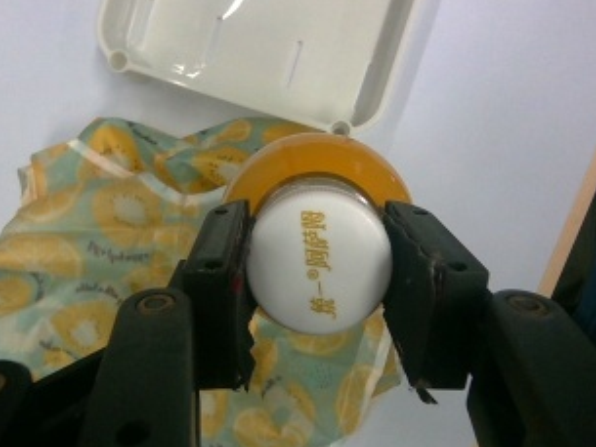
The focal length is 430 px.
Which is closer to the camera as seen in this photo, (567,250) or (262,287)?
(262,287)

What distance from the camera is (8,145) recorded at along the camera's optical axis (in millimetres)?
337

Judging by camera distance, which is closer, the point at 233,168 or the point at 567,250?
the point at 233,168

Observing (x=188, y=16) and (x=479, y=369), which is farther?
(x=188, y=16)

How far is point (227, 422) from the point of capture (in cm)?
26.4

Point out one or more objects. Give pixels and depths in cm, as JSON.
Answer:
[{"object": "bottle", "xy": [319, 262], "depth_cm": 9.1}]

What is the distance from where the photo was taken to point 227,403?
26.9cm

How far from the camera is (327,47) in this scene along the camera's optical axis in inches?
12.32

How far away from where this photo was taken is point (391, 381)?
291mm

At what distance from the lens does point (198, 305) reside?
7.6cm

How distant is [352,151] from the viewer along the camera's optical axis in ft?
0.393

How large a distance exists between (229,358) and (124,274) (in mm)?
207

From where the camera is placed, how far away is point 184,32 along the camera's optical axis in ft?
1.038

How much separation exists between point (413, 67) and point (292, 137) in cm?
22.5

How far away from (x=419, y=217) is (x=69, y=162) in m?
0.256

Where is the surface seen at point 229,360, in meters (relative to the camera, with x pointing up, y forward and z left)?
(-0.026, 0.079, 0.013)

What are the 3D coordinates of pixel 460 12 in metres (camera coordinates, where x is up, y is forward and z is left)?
(0.152, 0.310, -0.117)

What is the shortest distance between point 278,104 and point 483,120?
0.152 metres
